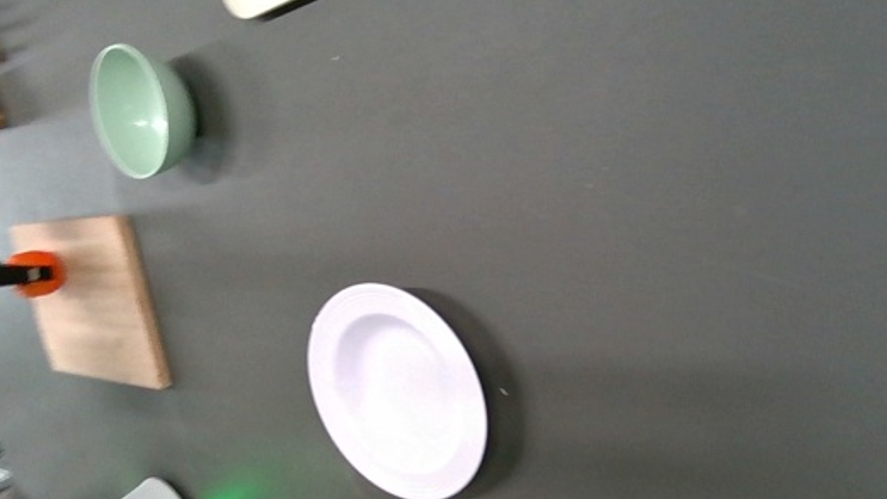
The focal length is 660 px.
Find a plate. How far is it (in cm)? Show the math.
Position in the image: (397, 387)
Edge pixels: (345, 289), (449, 496)
Apparent size = √((449 - 345)² + (496 - 289)²) = 232 px
Real size ≈ 22.0 cm
Distance from the camera = focal length · real size / apparent size = 660 · 22.0 / 232 = 62.6 cm
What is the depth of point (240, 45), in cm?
65.0
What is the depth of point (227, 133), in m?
0.70
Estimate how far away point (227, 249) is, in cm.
76.0
